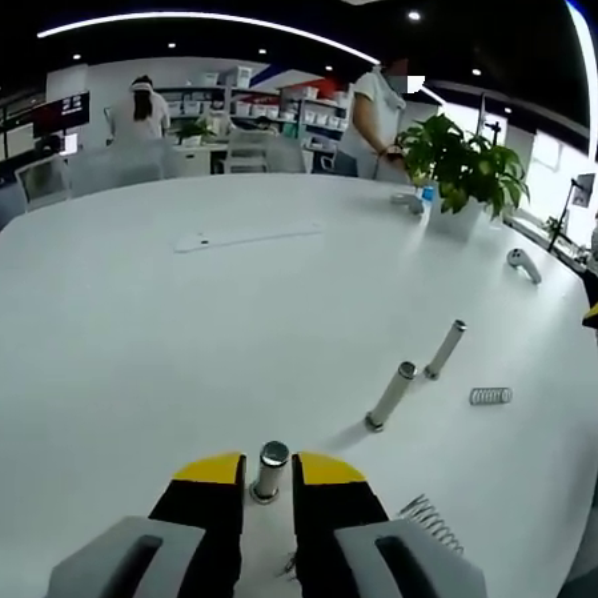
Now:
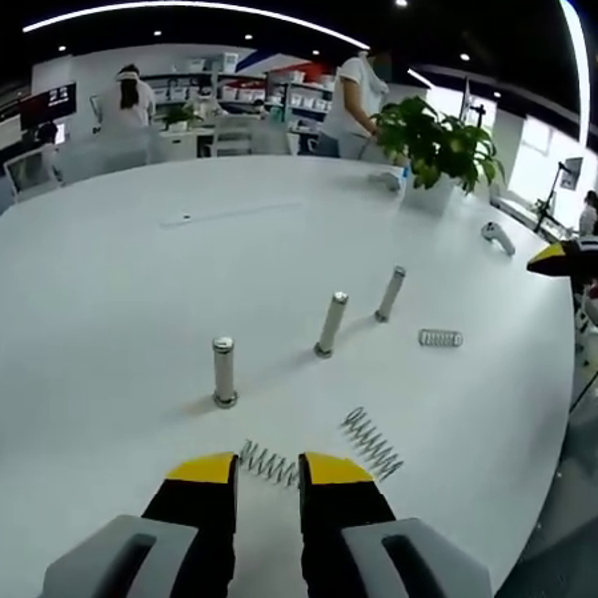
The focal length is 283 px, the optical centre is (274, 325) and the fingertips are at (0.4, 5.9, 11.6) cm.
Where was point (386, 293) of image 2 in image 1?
[441, 348]
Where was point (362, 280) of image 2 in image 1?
[389, 317]
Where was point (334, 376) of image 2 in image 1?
[384, 445]
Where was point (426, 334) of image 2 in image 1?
[477, 393]
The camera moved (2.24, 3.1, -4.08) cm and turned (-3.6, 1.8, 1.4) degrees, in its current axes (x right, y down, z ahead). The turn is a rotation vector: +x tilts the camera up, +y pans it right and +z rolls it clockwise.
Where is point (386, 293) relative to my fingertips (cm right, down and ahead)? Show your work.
Match in image 1: (441, 348)
Lens distortion: too large to triangulate
Estimated depth ≈ 25.6 cm
Right of the camera ≈ 10.8 cm
Down from the camera ≈ -3.1 cm
From the fingertips = (right, down, depth) - fingertips = (10.8, -3.1, 25.6) - (0.4, 5.9, 11.6) = (10.4, -9.0, 14.0) cm
Between the fingers? no
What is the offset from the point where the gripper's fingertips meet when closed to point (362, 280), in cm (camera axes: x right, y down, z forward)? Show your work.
Match in image 1: (389, 317)
Lens distortion: too large to triangulate
Estimated depth ≈ 32.9 cm
Right of the camera ≈ 10.7 cm
Down from the camera ≈ -5.5 cm
From the fingertips = (right, down, depth) - fingertips = (10.7, -5.5, 32.9) - (0.4, 5.9, 11.6) = (10.3, -11.4, 21.3) cm
Between the fingers? no
